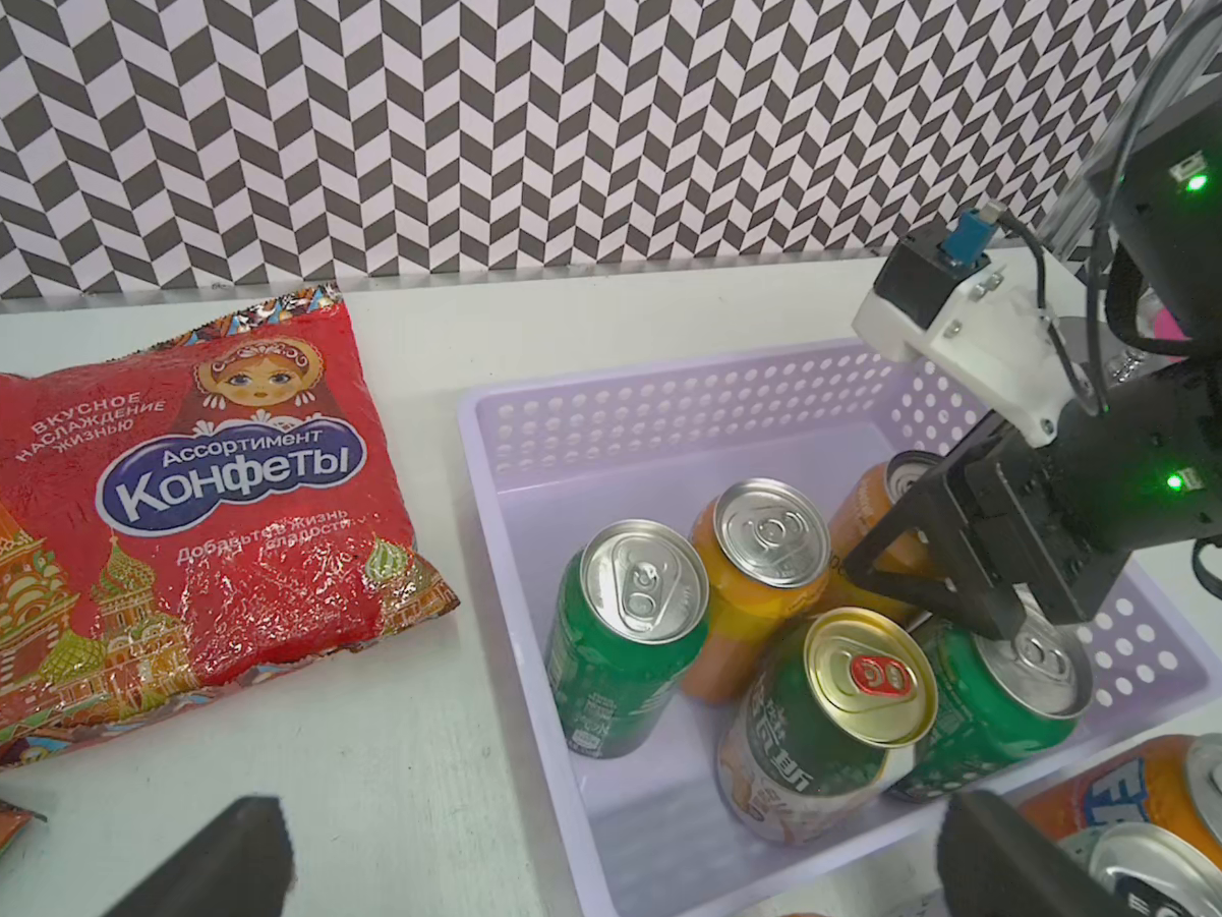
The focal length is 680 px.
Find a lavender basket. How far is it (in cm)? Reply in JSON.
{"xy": [599, 448], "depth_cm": 45.1}
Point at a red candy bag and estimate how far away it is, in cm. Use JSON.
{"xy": [186, 550], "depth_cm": 32.8}
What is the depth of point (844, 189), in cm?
67.0
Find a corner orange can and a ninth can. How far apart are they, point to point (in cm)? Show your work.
Corner orange can: at (1204, 788), depth ≈ 26.7 cm
Ninth can: at (837, 702), depth ≈ 27.1 cm
Gap across the image ≈ 14.6 cm
Depth gap = 27.1 - 26.7 = 0.4 cm
Total distance = √(gap across the image² + depth gap²) = √(14.6² + 0.4²) = 14.6 cm
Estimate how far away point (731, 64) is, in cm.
54.1
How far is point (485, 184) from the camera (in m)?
0.542
